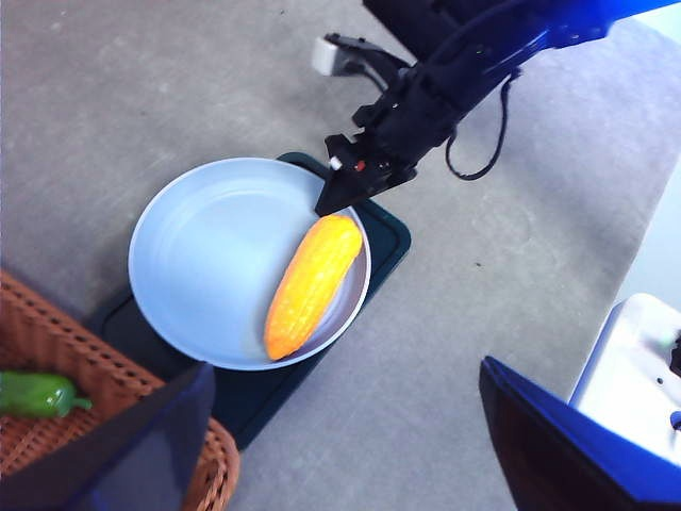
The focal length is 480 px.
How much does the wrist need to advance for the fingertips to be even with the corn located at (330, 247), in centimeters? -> 29.1cm
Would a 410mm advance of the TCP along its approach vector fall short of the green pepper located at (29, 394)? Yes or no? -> no
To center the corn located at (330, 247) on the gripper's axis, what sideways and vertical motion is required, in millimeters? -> left by 17mm and down by 69mm
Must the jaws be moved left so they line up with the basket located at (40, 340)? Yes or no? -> yes
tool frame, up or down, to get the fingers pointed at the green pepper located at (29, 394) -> down
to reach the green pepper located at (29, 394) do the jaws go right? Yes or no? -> no
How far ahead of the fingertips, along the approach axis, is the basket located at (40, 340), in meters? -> 0.200m
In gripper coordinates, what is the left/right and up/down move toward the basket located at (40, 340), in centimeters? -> left by 22.1cm and down by 10.7cm
